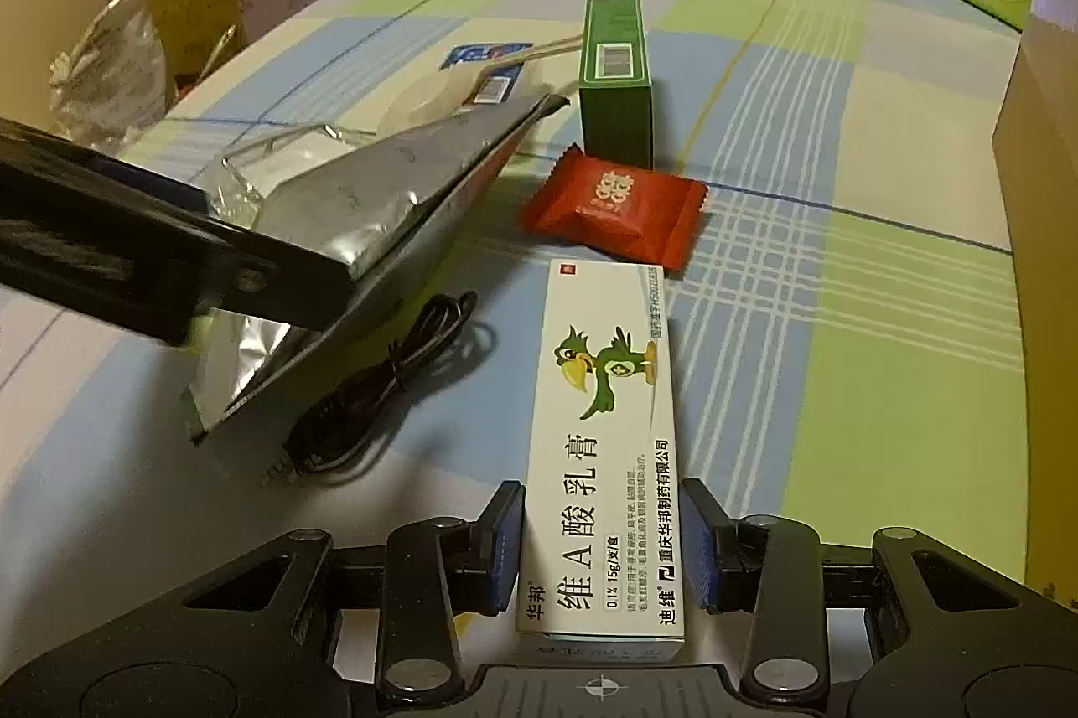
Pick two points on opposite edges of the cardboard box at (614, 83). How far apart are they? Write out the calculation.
Actual size ≈ 3.0 cm
Opposite edges: (579, 85), (651, 82)
Apparent size = sqrt((651 - 579)^2 + (85 - 82)^2) = 72 px
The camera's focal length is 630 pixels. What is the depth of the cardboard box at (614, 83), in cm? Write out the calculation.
Distance = focal length * actual size / apparent size = 630 * 3.0 / 72 = 26.2 cm
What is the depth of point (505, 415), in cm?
20.8
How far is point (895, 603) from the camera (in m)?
0.068
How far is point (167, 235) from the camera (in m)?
0.091
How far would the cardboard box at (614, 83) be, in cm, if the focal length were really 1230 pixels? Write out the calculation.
Distance = focal length * actual size / apparent size = 1230 * 3.0 / 72 = 51.2 cm
